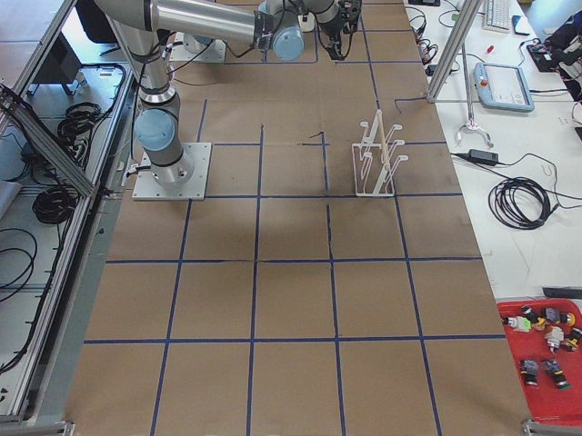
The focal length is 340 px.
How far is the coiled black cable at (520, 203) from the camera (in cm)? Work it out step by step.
Edges: (489, 203), (550, 203)
True size ~ 21.1 cm
Apparent size = 550 - 489 = 61 px
Distance from the camera = focal length * true size / apparent size = 340 * 21.1 / 61 = 117.6 cm
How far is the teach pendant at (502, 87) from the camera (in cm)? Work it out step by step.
Edges: (476, 87), (529, 87)
True size ~ 23.9 cm
Apparent size = 529 - 476 = 53 px
Distance from the camera = focal length * true size / apparent size = 340 * 23.9 / 53 = 153.3 cm
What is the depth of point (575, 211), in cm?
121.5
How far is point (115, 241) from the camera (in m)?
1.10
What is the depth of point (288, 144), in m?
1.30
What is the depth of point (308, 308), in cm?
98.7
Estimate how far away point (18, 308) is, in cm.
164.1
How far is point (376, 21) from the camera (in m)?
1.70
